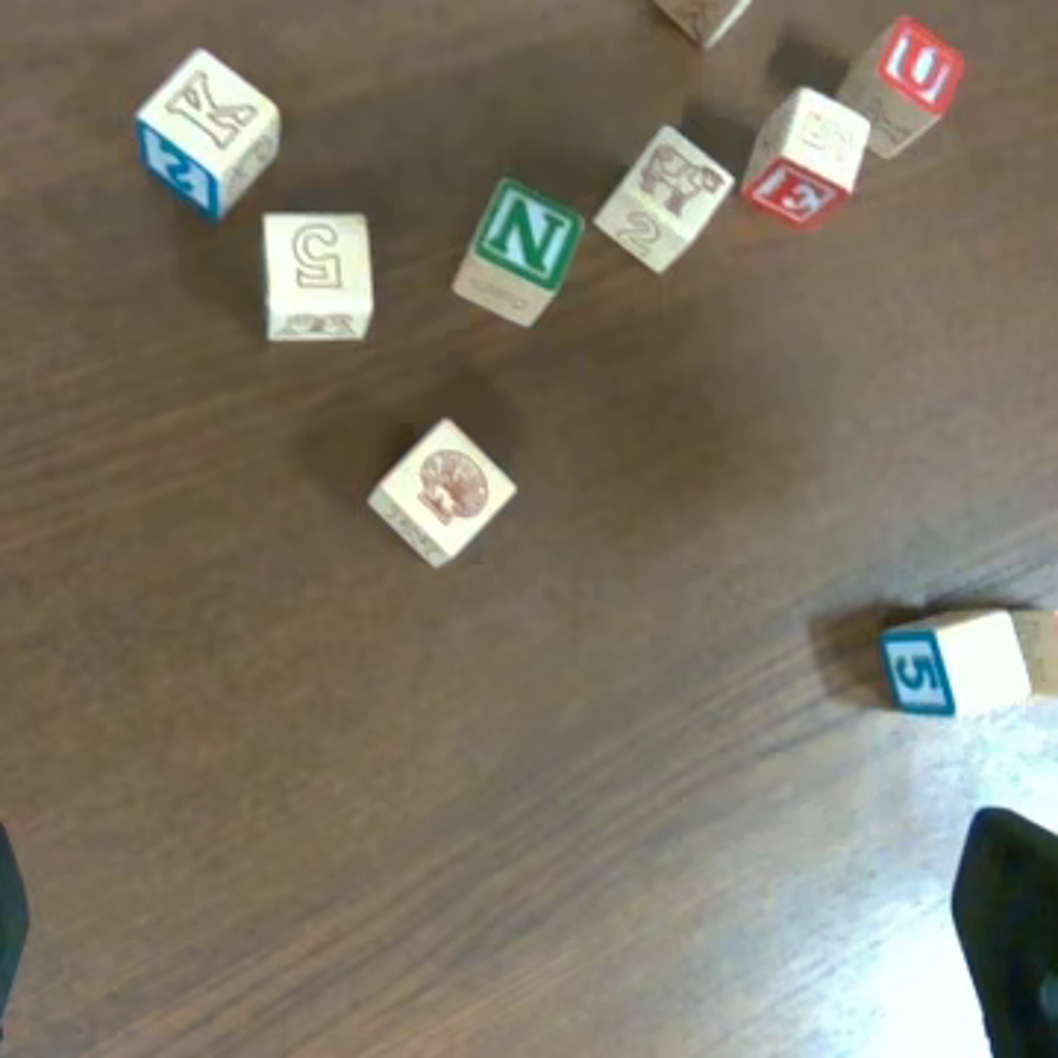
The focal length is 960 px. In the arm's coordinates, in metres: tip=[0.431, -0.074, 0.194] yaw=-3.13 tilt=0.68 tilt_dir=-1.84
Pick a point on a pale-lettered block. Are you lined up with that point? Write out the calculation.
Pale-lettered block: pixel (210, 127)
Where the gripper would land if it went straight down: (346, 763)
Offset right in the image: about -0.050 m
Offset up in the image: about 0.184 m
Image right, in the arm's axes = (cos(yaw), sin(yaw)) = (cos(-3.13), sin(-3.13)) = (-1.000, -0.012)
Image up, in the arm's axes = (-sin(yaw), cos(yaw)) = (0.012, -1.000)
Move = offset right * image right + offset up * image up = -0.050 * (-1.000, -0.012) + 0.184 * (0.012, -1.000) = (0.052, -0.183) m
Goal = tip + move = (0.431, -0.074) + (0.052, -0.183) = (0.483, -0.257) m
Length of the move = sqrt(0.052^2 + (-0.183)^2) = 0.190 m
Lined up (within 0.02 m)? 0.190 >= 0.02, so no
